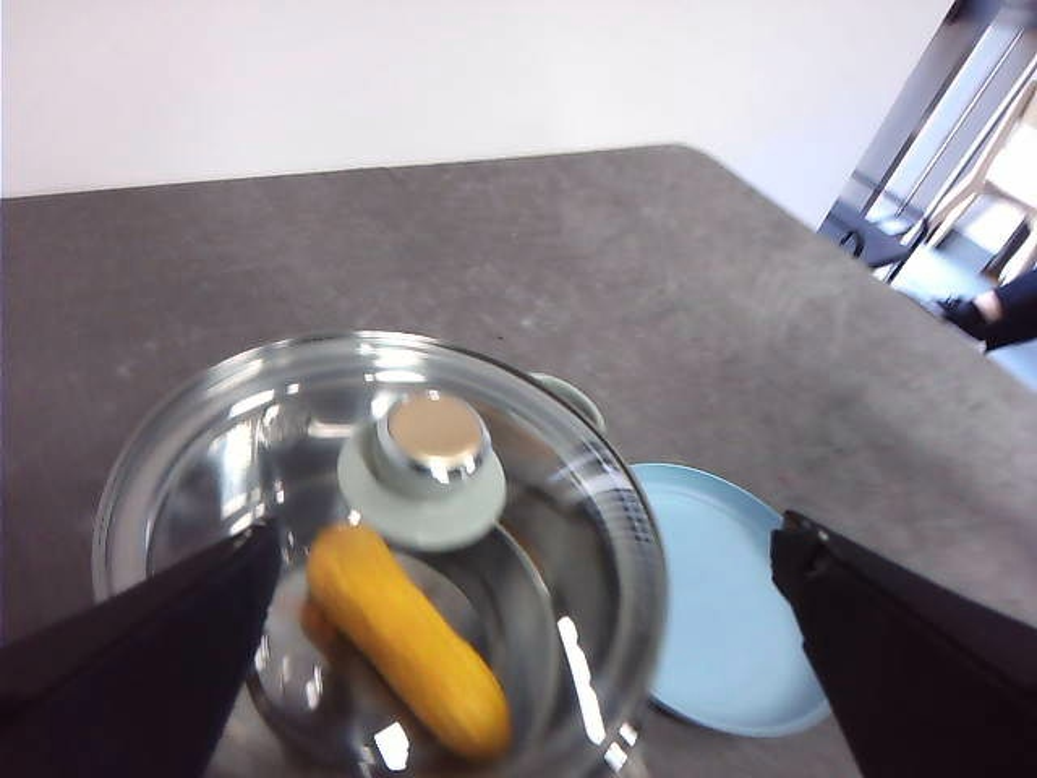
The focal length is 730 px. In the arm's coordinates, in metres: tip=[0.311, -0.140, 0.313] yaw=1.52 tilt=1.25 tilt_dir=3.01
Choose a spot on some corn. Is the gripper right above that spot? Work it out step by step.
Corn: pixel (407, 641)
Spot straight below the gripper: below the image
Offset right in the image: about -0.007 m
Offset up in the image: about 0.101 m
Image right, in the arm's axes = (cos(yaw), sin(yaw)) = (cos(1.52), sin(1.52)) = (0.051, 0.999)
Image up, in the arm's axes = (-sin(yaw), cos(yaw)) = (-0.999, 0.051)
Move = offset right * image right + offset up * image up = -0.007 * (0.051, 0.999) + 0.101 * (-0.999, 0.051) = (-0.101, -0.002) m
Goal = tip + move = (0.311, -0.140) + (-0.101, -0.002) = (0.210, -0.142) m
Length of the move = sqrt((-0.101)^2 + (-0.002)^2) = 0.101 m
Lined up (within 0.02 m)? 0.101 >= 0.02, so no
